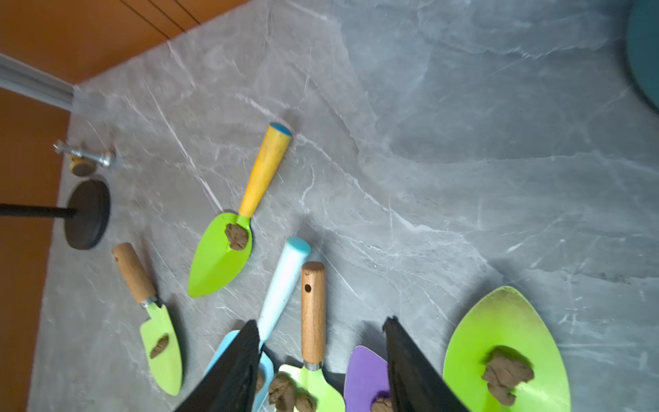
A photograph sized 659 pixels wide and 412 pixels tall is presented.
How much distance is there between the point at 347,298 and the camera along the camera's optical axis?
0.217m

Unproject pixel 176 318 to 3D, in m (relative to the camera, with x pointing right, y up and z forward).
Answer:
(-0.190, -0.142, 0.300)

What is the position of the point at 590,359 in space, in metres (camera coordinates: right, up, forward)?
(0.176, -0.097, 0.152)

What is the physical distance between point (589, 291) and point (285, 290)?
0.225m

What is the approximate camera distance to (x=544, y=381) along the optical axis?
0.500 feet

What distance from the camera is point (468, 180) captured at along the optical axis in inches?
7.50

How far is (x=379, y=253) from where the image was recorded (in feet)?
0.692

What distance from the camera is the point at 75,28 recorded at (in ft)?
1.244

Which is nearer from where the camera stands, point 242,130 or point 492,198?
point 492,198

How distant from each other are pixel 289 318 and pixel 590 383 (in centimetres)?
22.6

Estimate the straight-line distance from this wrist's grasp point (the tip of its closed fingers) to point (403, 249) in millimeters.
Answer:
130

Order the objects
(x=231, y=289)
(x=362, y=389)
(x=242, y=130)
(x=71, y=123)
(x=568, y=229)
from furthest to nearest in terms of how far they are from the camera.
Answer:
(x=71, y=123) > (x=242, y=130) > (x=231, y=289) > (x=362, y=389) > (x=568, y=229)

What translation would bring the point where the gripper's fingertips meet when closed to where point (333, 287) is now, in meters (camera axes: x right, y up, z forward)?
(0.010, -0.027, 0.128)

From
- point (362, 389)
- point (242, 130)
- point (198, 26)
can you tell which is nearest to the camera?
point (362, 389)

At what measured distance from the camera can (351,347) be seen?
210 mm

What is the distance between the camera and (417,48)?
221 millimetres

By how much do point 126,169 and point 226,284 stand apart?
287 mm

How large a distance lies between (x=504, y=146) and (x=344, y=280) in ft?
0.560

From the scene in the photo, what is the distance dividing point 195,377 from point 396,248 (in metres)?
0.279

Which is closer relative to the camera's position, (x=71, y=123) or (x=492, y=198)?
(x=492, y=198)

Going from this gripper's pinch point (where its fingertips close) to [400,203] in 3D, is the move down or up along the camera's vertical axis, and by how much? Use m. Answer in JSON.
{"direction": "up", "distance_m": 0.049}

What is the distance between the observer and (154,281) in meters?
0.324

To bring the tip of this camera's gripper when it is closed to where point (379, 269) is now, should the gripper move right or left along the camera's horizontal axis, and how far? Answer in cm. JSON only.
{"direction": "right", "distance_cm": 5.1}

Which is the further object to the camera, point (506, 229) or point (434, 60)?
point (434, 60)

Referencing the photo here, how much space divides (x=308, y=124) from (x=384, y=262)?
158mm

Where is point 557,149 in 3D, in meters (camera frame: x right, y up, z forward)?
(0.175, 0.036, 0.171)

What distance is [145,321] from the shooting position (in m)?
0.322
